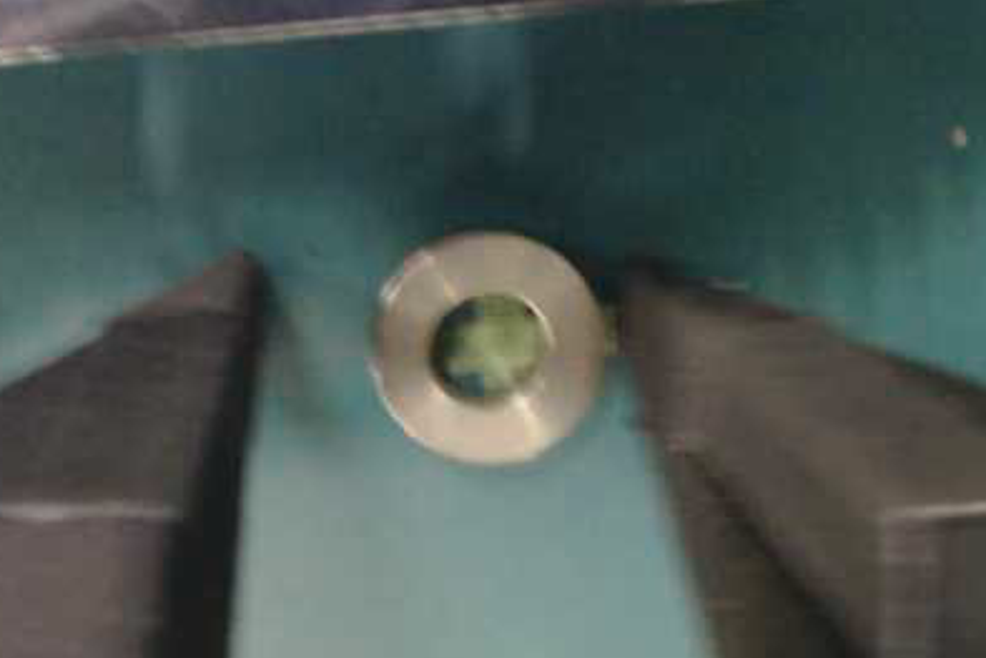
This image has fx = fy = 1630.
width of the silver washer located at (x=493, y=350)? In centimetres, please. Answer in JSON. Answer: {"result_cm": 2.4}
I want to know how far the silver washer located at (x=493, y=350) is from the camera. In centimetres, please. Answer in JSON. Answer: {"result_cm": 16.9}
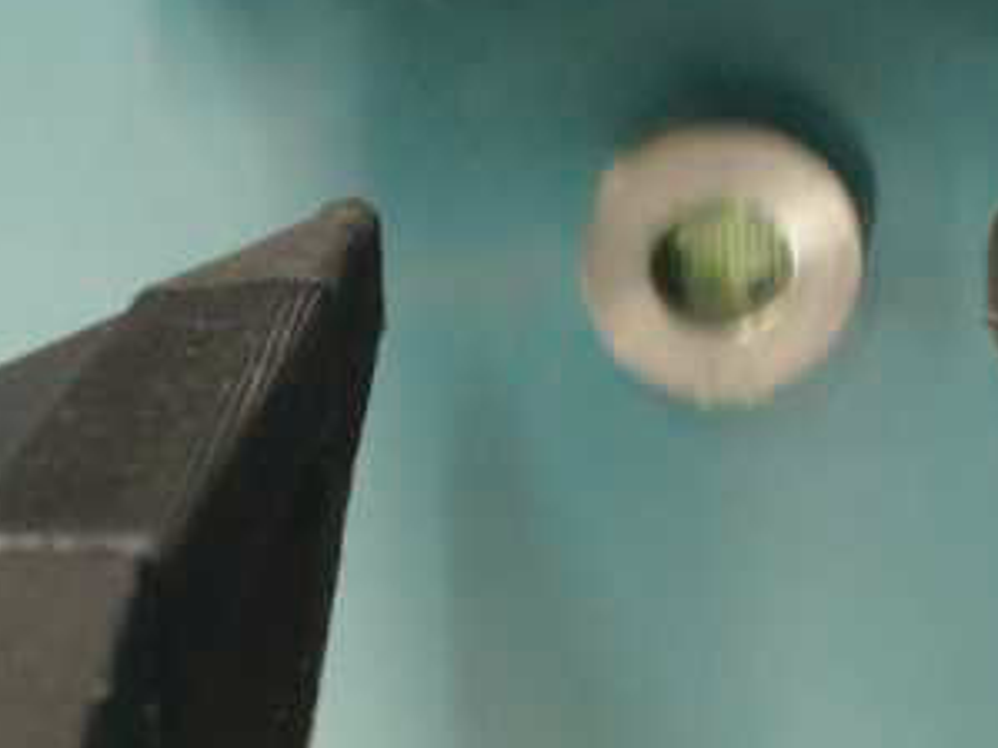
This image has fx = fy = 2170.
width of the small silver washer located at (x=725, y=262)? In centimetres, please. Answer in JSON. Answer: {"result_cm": 2.3}
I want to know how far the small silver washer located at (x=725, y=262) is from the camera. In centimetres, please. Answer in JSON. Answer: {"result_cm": 18.4}
